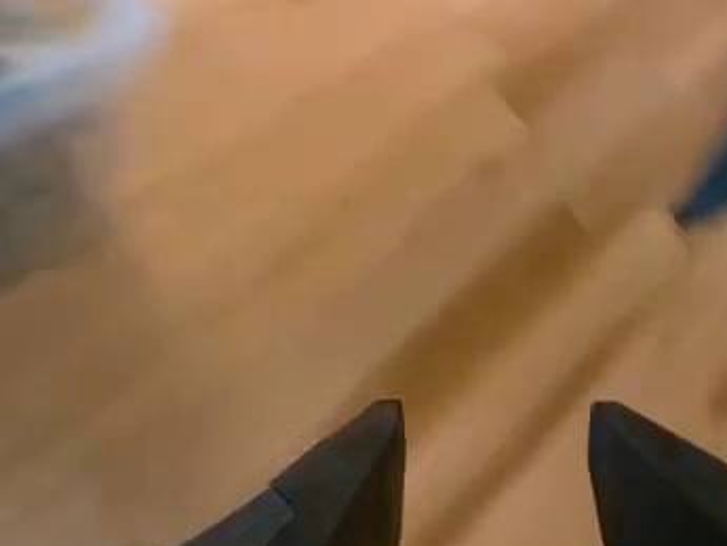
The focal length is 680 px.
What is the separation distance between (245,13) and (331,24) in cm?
4.7

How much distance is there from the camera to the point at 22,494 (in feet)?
0.91

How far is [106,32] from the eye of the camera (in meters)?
0.35

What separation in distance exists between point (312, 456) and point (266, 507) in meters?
0.01

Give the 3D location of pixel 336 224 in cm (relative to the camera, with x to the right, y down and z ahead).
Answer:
(-1.3, -2.4, 35.1)

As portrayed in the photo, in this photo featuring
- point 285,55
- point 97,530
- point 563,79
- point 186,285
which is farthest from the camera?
point 563,79

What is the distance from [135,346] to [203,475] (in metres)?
0.06

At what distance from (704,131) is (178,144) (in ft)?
1.09

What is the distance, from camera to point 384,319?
339 millimetres

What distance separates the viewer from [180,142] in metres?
0.35

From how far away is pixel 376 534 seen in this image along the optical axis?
0.08 meters

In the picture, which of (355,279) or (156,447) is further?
(355,279)

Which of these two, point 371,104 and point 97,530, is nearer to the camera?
point 97,530

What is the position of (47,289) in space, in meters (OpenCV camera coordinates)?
(-0.134, 0.008, 0.308)

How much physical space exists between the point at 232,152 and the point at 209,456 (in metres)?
0.15

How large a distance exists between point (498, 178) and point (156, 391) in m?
0.21

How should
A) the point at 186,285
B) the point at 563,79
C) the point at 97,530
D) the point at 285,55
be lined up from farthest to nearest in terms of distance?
the point at 563,79 > the point at 285,55 > the point at 186,285 > the point at 97,530

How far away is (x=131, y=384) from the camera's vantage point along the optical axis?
0.30 m

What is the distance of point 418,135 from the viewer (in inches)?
15.02

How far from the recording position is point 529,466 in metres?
0.33

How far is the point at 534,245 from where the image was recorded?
0.38 meters

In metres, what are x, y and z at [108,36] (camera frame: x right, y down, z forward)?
(-0.122, -0.114, 0.355)

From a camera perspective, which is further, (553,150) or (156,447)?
(553,150)
